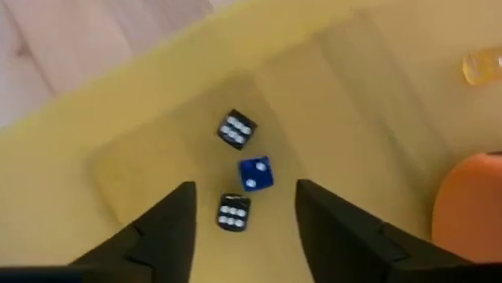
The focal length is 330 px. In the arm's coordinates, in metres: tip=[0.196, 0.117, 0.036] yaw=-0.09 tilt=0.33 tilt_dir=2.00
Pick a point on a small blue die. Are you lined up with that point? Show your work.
Small blue die: pixel (255, 173)
Where the gripper would land: (260, 178)
Error right in the picture ~ -0.002 m
Error up in the picture ~ 0.002 m
Picture right, in the arm's axes = (cos(yaw), sin(yaw)) = (cos(-0.09), sin(-0.09)) = (0.996, -0.090)
Picture up, in the arm's axes = (-sin(yaw), cos(yaw)) = (0.090, 0.996)
Move = error right * picture right + error up * picture up = -0.002 * (0.996, -0.090) + 0.002 * (0.090, 0.996) = (-0.002, 0.002) m
Target = tip + move = (0.196, 0.117) + (-0.002, 0.002) = (0.194, 0.119) m
Distance to move = sqrt((-0.002)**2 + 0.002**2) = 0.003 m
Lined up (within 0.02 m)? 0.003 < 0.02, so yes
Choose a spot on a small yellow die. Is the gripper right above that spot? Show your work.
Small yellow die: pixel (489, 66)
Where the gripper would land: (260, 178)
Error right in the picture ~ 0.092 m
Error up in the picture ~ 0.048 m
Picture right, in the arm's axes = (cos(yaw), sin(yaw)) = (cos(-0.09), sin(-0.09)) = (0.996, -0.090)
Picture up, in the arm's axes = (-sin(yaw), cos(yaw)) = (0.090, 0.996)
Move = error right * picture right + error up * picture up = 0.092 * (0.996, -0.090) + 0.048 * (0.090, 0.996) = (0.096, 0.040) m
Target = tip + move = (0.196, 0.117) + (0.096, 0.040) = (0.292, 0.157) m
Distance to move = sqrt(0.096**2 + 0.040**2) = 0.104 m
Lined up (within 0.02 m)? 0.104 >= 0.02, so no
